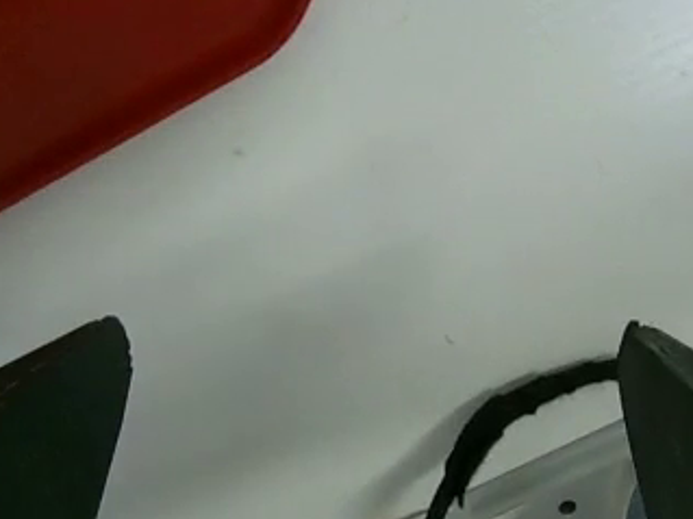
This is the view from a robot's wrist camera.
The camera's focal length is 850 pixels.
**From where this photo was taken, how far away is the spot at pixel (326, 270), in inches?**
10.3 in

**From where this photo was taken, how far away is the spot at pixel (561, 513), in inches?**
11.1 in

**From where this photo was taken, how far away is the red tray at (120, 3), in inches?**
8.8 in

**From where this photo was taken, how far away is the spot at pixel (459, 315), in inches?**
10.6 in

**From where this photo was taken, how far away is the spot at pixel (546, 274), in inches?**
10.3 in

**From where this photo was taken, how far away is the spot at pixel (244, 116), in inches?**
9.5 in

